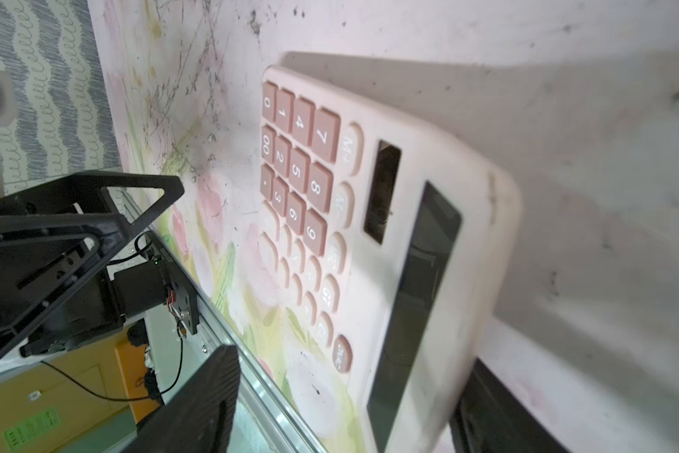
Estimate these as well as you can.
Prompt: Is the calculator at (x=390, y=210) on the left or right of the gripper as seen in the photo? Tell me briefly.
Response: To line up with the calculator at (x=390, y=210), the gripper must shift right.

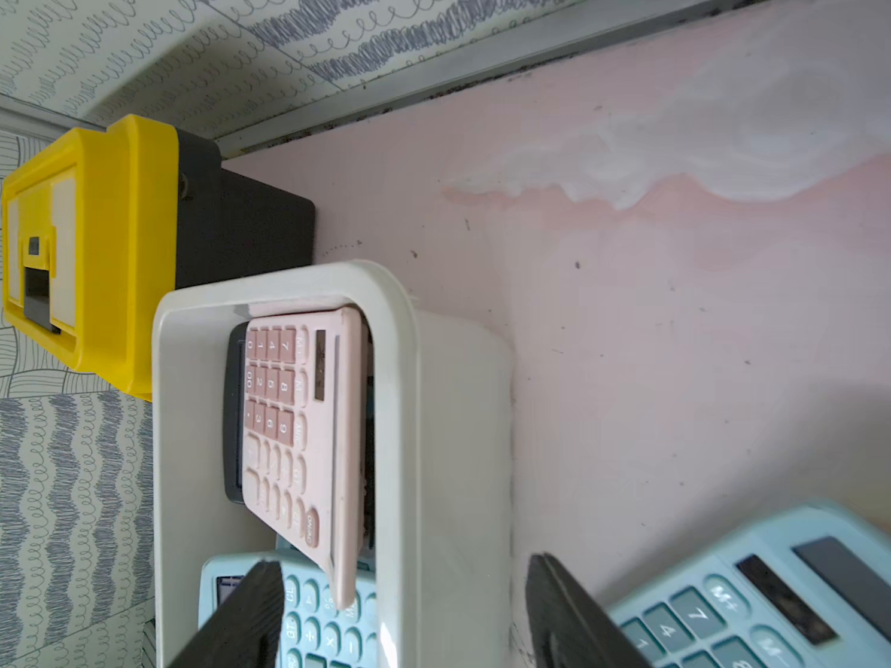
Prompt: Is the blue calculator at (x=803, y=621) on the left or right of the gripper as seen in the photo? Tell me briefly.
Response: To line up with the blue calculator at (x=803, y=621), the gripper must shift right.

